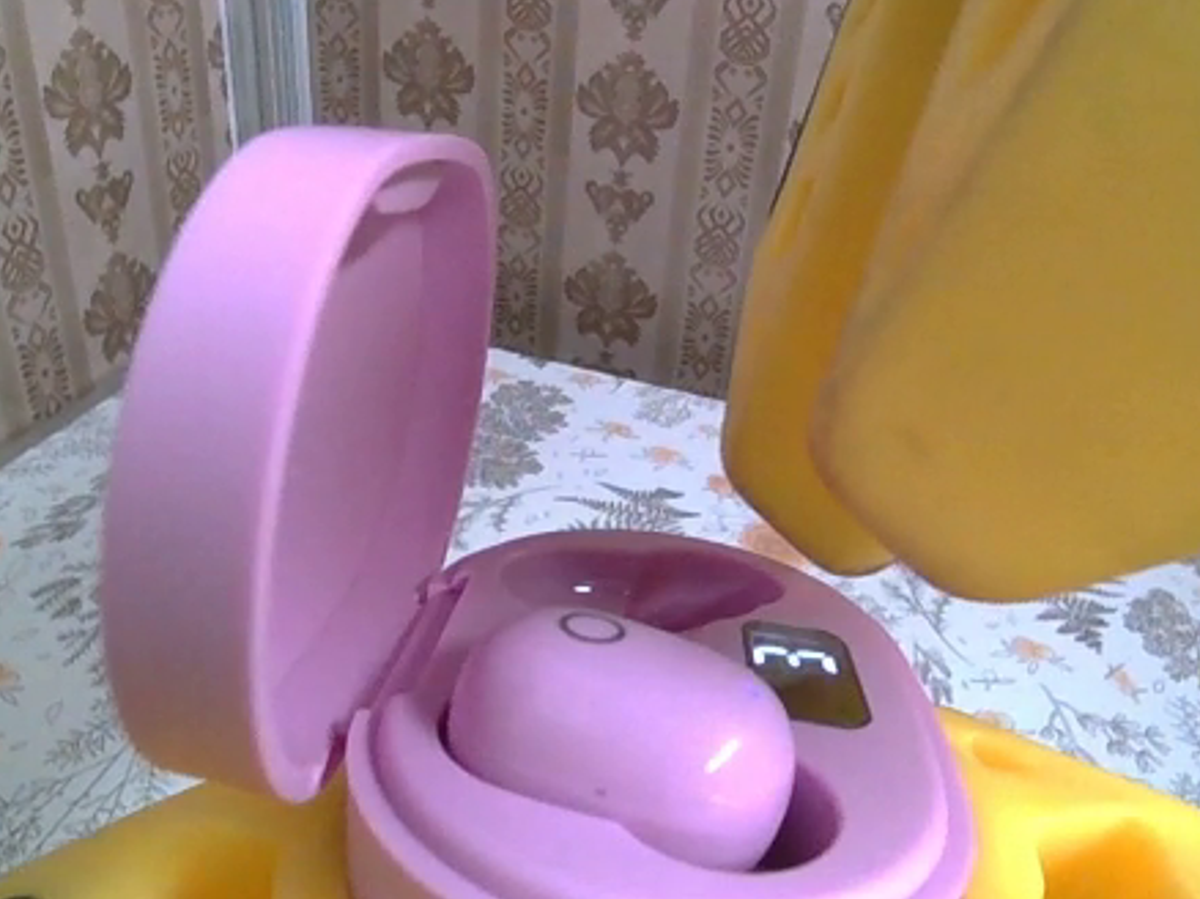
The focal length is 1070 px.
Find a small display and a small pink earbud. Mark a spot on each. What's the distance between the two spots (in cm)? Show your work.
Small display: pixel (801, 664), depth ≈ 8.6 cm
Small pink earbud: pixel (601, 713), depth ≈ 6.9 cm
Gap across the image ≈ 1.6 cm
Depth gap = 8.6 − 6.9 = 1.7 cm
Total distance = √(gap across the image² + depth gap²) = √(1.6² + 1.7²) = 2.3 cm
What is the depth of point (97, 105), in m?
0.619
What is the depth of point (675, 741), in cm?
6.7
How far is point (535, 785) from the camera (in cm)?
6.7
